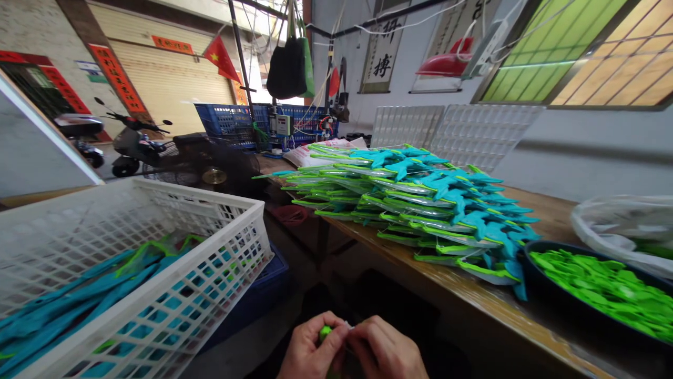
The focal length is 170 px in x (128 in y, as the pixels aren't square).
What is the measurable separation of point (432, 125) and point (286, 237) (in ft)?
4.691

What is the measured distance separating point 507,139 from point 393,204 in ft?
2.547

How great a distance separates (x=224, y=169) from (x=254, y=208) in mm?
1500

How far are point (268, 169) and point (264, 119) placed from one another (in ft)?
2.262

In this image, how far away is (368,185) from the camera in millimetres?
550

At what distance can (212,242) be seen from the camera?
407 mm

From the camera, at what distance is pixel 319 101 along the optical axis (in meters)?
1.563

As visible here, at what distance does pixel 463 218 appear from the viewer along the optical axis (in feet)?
1.555

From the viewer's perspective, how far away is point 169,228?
92.7 centimetres

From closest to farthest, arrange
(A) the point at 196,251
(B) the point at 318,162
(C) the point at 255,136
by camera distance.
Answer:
(A) the point at 196,251, (B) the point at 318,162, (C) the point at 255,136

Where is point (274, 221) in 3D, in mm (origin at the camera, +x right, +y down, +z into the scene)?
(-500, 384, 1514)

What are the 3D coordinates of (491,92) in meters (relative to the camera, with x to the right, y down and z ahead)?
(1.568, -1.244, 1.602)

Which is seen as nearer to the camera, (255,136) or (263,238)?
(263,238)

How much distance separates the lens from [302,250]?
1276 millimetres

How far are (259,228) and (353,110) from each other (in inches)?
115.27

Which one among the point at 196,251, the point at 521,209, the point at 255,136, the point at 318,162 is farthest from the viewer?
the point at 255,136

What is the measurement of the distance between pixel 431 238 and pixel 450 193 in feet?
0.646

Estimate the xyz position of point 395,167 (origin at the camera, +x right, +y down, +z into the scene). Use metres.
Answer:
(0.207, -0.090, 0.519)

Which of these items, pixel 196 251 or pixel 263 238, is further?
pixel 263 238

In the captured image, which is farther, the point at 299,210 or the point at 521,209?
the point at 299,210

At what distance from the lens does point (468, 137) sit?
84.0 cm

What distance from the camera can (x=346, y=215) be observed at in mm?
609

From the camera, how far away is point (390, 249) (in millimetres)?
530
